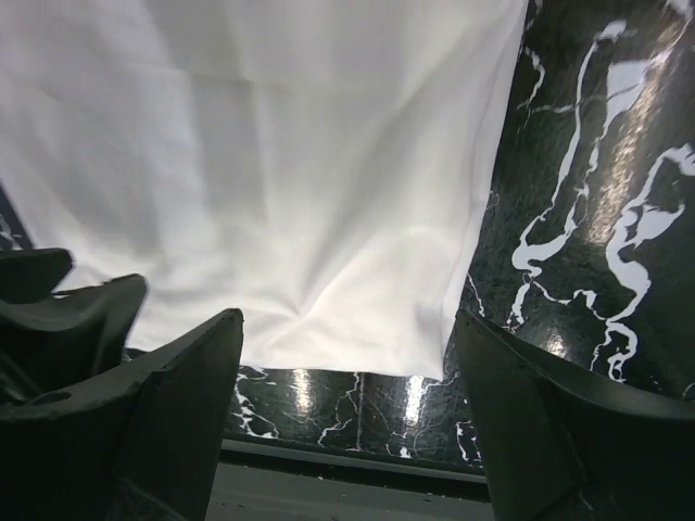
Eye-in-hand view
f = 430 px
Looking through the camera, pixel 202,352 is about 11.1 centimetres away.
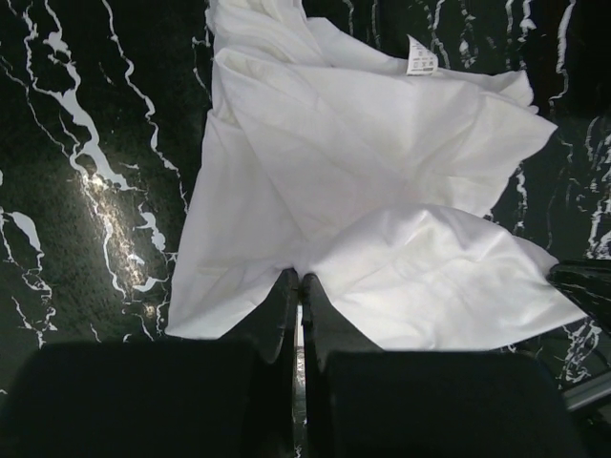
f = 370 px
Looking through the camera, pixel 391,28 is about 24.8 centimetres away.
